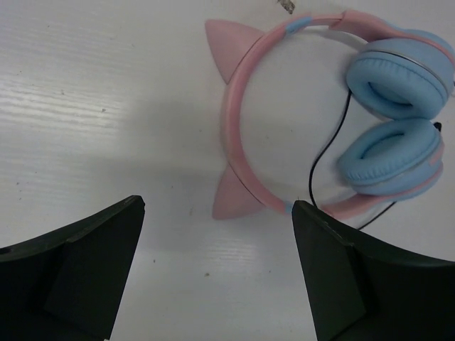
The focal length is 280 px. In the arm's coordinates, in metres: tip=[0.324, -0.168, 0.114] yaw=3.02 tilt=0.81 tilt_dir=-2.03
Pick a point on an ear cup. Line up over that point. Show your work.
Ear cup: pixel (391, 84)
Spot straight below the gripper: (183, 177)
Error right in the picture ≈ 0.159 m
Error up in the picture ≈ 0.078 m
Picture right, in the arm's axes = (cos(yaw), sin(yaw)) = (cos(3.02), sin(3.02)) = (-0.993, 0.121)
Picture up, in the arm's axes = (-sin(yaw), cos(yaw)) = (-0.121, -0.993)
Move = error right * picture right + error up * picture up = 0.159 * (-0.993, 0.121) + 0.078 * (-0.121, -0.993) = (-0.167, -0.058) m
Target = tip + move = (0.324, -0.168) + (-0.167, -0.058) = (0.157, -0.226) m
Length of the move = sqrt((-0.167)^2 + (-0.058)^2) = 0.177 m
Lined up to begin with (within 0.02 m)? 0.177 >= 0.02, so no
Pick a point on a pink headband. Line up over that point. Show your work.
Pink headband: pixel (239, 45)
Spot straight below the gripper: (183, 177)
Error right in the picture ≈ 0.050 m
Error up in the picture ≈ 0.114 m
Picture right, in the arm's axes = (cos(yaw), sin(yaw)) = (cos(3.02), sin(3.02)) = (-0.993, 0.121)
Picture up, in the arm's axes = (-sin(yaw), cos(yaw)) = (-0.121, -0.993)
Move = error right * picture right + error up * picture up = 0.050 * (-0.993, 0.121) + 0.114 * (-0.121, -0.993) = (-0.063, -0.107) m
Target = tip + move = (0.324, -0.168) + (-0.063, -0.107) = (0.261, -0.275) m
Length of the move = sqrt((-0.063)^2 + (-0.107)^2) = 0.124 m
Lined up to begin with (within 0.02 m)? 0.124 >= 0.02, so no
